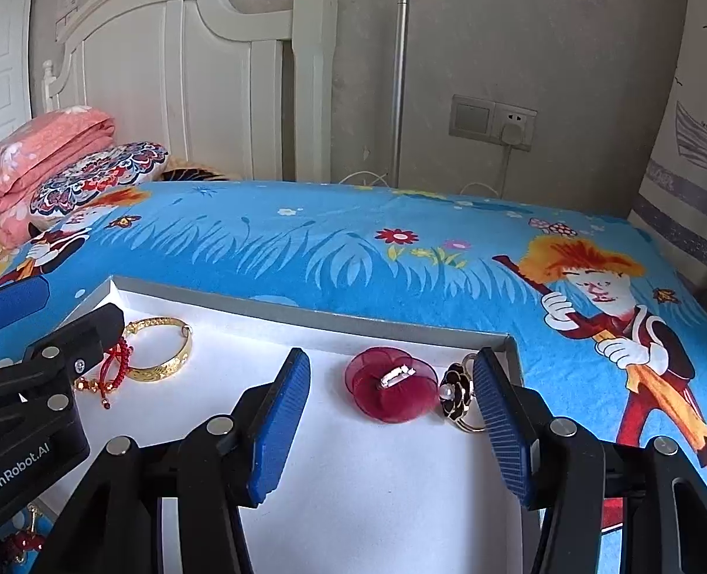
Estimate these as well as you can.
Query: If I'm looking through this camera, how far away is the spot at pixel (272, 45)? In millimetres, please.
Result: 648
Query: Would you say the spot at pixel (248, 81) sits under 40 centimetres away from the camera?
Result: no
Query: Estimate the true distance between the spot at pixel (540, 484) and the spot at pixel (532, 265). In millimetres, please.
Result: 284
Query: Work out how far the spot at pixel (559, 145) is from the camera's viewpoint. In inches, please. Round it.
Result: 23
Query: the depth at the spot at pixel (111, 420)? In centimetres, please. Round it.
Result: 17
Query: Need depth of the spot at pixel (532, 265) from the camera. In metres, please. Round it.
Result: 0.31
